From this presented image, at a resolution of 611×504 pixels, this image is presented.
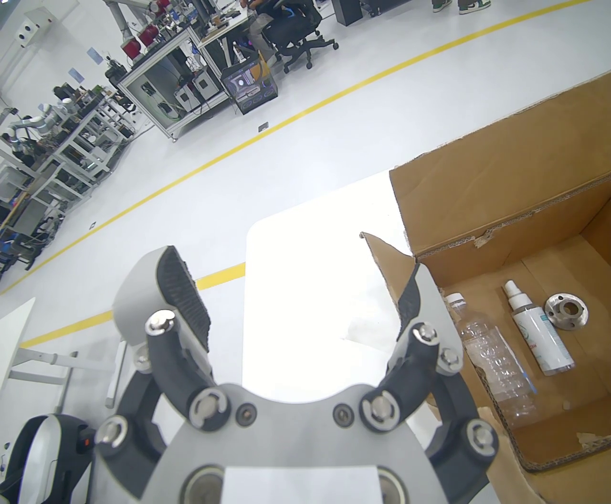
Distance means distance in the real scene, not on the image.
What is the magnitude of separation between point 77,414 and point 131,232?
1668 mm

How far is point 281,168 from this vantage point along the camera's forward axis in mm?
1812

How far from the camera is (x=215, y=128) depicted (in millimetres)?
2752

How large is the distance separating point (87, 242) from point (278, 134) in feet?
9.206

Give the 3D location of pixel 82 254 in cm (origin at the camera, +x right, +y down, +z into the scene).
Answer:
(-266.1, -0.8, 269.0)

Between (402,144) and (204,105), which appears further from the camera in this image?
(204,105)

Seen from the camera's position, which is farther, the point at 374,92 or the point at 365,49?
the point at 365,49

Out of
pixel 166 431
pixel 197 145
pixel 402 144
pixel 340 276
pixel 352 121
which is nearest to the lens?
pixel 340 276

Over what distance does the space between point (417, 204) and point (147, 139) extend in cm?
483.1

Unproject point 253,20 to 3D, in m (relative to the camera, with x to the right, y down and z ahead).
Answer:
(-0.502, -2.661, 2.427)

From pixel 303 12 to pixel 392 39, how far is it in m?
1.007

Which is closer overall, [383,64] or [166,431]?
[166,431]

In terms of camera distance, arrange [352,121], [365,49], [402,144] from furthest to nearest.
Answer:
[365,49], [352,121], [402,144]

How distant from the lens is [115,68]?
3.643m

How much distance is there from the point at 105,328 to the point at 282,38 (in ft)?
11.052

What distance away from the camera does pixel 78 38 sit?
3.796 metres

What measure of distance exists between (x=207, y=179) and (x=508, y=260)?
7.760ft

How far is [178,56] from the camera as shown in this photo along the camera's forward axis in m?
2.787

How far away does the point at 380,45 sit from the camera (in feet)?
7.075

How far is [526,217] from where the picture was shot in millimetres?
267

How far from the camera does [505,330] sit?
1.107ft

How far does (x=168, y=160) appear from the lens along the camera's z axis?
2911mm

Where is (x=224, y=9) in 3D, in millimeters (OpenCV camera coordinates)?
(-856, -2861, 2451)
